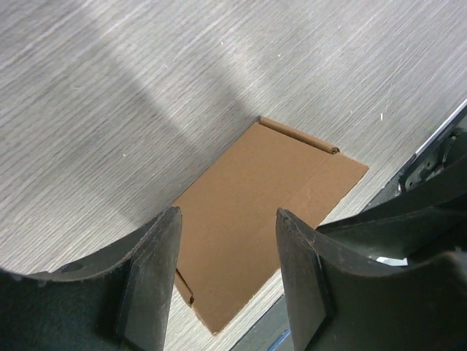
With 11 centimetres more along my pointing direction, would I still be short of the box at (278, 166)?

no

The gripper must shift which way to line up with the box, left or right?

right

